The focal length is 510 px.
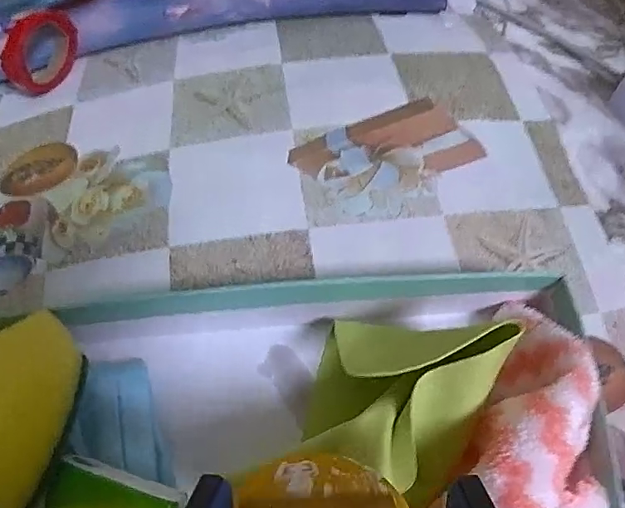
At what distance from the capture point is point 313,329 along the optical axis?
21.2 cm

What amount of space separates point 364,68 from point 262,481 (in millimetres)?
255

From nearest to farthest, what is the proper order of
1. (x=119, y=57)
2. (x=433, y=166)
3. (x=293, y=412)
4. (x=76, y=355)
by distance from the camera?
(x=76, y=355) < (x=293, y=412) < (x=433, y=166) < (x=119, y=57)

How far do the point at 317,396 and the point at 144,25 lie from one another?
0.907ft

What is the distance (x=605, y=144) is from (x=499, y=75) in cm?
7.9

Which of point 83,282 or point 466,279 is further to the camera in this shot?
point 83,282

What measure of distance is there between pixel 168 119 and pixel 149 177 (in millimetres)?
44

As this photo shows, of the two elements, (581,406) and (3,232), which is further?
(3,232)

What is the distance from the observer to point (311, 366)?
20.4 cm

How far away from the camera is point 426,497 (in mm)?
150

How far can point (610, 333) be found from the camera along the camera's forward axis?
0.695ft

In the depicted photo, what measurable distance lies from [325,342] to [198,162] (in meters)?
0.12

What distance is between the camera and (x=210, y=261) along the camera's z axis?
0.23 m

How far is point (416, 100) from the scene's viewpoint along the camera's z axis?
0.28 m

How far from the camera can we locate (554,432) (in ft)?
0.44

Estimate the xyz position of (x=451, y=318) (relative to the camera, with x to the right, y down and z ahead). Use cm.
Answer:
(5.9, 2.6, 20.9)

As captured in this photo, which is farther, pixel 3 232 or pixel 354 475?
pixel 3 232

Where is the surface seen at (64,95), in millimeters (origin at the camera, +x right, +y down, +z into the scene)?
(-164, -113, 303)

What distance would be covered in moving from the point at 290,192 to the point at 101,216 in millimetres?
98

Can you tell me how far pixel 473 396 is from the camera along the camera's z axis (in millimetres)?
154

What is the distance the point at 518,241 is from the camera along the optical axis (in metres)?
0.24

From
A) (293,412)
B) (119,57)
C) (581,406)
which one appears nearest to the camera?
(581,406)

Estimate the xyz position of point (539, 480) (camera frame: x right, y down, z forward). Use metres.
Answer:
(0.067, 0.064, 0.127)
